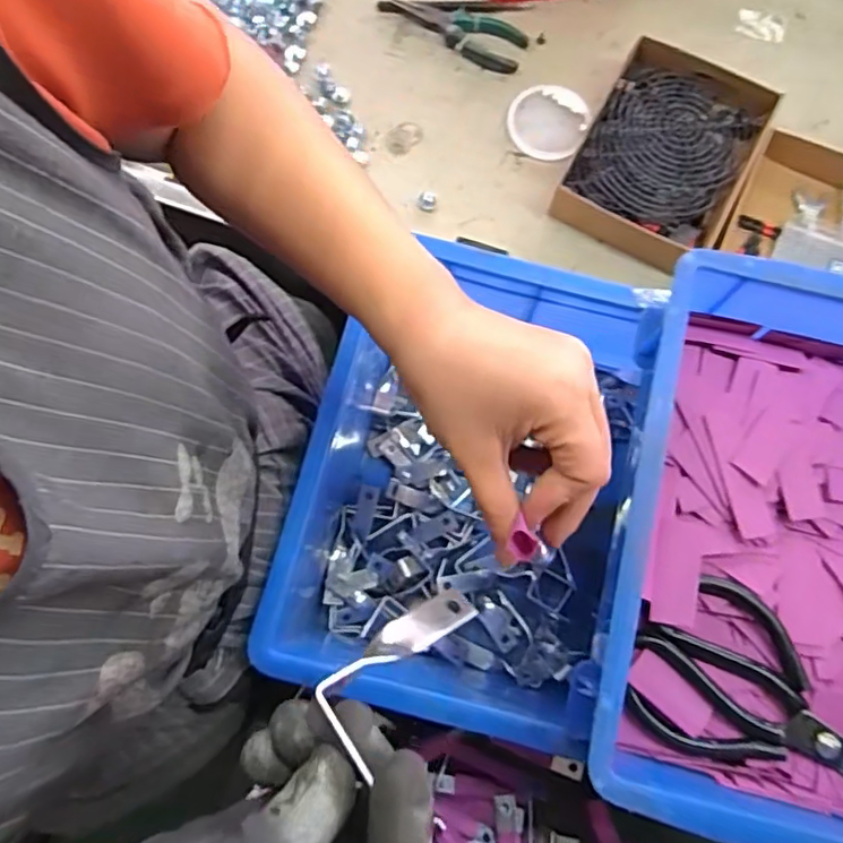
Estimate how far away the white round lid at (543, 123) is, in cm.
74.0
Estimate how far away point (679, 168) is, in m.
0.678
